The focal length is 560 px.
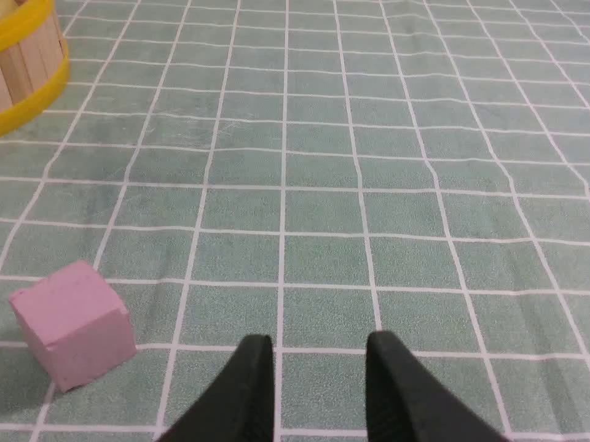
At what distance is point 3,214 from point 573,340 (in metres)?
0.294

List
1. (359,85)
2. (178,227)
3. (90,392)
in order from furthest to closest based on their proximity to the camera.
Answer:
(359,85), (178,227), (90,392)

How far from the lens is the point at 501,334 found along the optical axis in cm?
26.0

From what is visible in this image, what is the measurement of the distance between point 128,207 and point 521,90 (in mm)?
309

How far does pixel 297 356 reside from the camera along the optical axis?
24.2 cm

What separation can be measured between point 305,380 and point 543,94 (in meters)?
0.316

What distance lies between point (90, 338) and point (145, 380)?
0.036 m

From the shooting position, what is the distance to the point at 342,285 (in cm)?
27.6

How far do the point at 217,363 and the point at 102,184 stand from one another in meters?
0.141

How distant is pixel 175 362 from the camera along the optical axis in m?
0.237

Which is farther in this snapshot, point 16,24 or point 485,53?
point 485,53

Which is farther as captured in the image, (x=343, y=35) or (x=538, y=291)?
(x=343, y=35)

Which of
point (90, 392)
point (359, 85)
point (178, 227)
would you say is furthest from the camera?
point (359, 85)

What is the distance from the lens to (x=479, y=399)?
0.767ft

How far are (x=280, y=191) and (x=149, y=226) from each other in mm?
79

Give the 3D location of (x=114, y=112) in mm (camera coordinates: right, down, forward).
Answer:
(-124, -75, 379)

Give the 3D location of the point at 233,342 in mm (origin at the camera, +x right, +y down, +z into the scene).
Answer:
(-28, 54, 247)

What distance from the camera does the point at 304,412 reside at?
0.223 meters

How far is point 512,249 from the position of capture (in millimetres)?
303

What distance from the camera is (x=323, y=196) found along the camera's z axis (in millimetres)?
327

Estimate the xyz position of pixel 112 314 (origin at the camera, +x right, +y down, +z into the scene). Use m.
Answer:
(-0.068, 0.035, 0.207)

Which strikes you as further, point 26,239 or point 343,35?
point 343,35

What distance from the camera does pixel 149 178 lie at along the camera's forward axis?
32.8 centimetres
